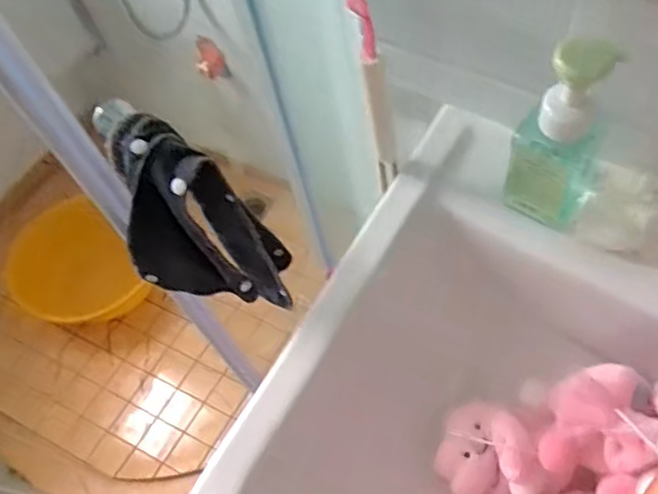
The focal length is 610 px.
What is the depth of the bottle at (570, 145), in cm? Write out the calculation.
Opposite edges: (586, 37), (536, 221)
True span ≈ 16.3 cm
Span in pixels = √((586 - 536)² + (221 - 37)²) = 191 px
Depth = focal length × true span / span in pixels = 610 × 16.3 / 191 = 52.1 cm
